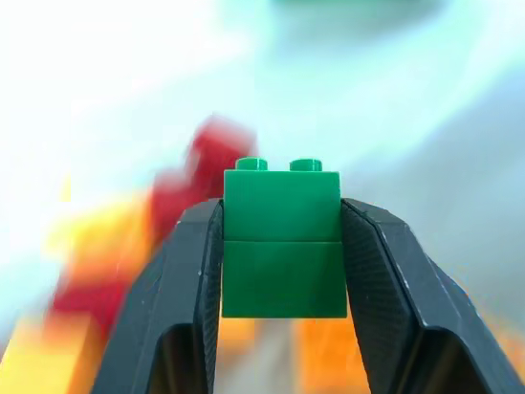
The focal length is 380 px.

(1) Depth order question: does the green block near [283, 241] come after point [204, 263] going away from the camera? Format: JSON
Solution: {"estimate": true}
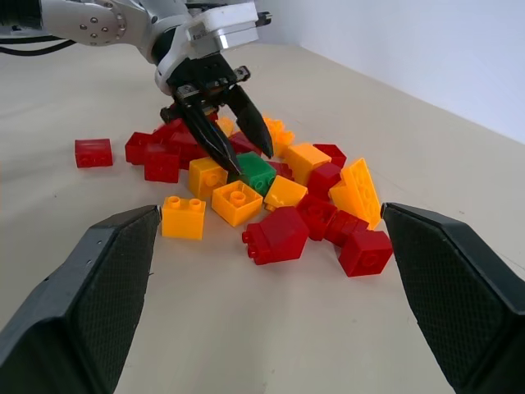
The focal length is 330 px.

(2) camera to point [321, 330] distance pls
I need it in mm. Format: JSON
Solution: {"estimate_mm": 204}
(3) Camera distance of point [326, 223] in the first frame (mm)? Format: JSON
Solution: {"estimate_mm": 94}
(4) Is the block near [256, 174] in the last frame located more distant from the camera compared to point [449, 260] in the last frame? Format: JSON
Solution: {"estimate": true}
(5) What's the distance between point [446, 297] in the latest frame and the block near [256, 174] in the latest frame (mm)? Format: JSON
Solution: {"estimate_mm": 223}
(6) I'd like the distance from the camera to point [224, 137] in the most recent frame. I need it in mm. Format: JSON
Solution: {"estimate_mm": 272}
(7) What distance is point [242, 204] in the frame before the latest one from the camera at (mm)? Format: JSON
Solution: {"estimate_mm": 95}
